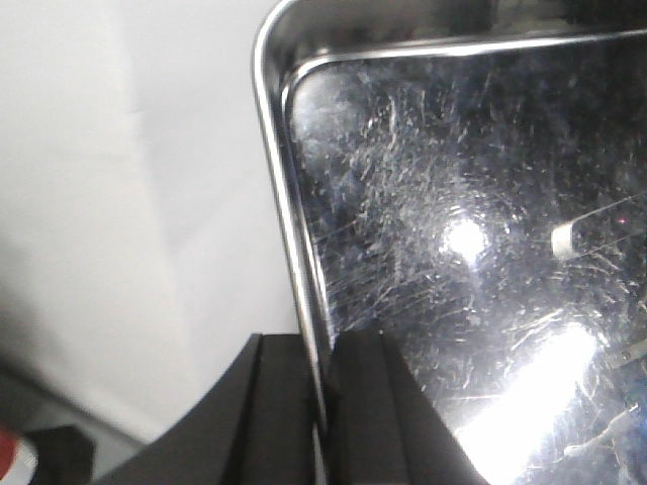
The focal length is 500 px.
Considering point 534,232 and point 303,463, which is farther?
point 534,232

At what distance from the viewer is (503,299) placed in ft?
0.482

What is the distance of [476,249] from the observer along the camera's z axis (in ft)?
0.489

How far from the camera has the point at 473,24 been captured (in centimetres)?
17.2

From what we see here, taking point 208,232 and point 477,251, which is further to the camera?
point 208,232

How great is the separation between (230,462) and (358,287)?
3.05 inches

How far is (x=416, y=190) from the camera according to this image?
0.144m

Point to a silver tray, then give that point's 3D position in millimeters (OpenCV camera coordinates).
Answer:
(455,232), at (42, 4, 147)

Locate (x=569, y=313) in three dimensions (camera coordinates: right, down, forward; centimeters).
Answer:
(8.0, 2.9, 15.6)

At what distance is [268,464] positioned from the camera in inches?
2.81

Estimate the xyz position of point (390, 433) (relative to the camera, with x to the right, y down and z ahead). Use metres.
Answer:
(0.012, 0.032, 0.074)

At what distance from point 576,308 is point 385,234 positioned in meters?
0.068

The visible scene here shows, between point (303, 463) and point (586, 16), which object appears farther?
point (586, 16)

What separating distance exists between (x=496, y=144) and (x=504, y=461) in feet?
0.309

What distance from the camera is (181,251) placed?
0.615m

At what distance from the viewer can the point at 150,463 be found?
64 mm

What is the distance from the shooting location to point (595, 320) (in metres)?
0.160

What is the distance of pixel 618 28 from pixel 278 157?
13.3cm
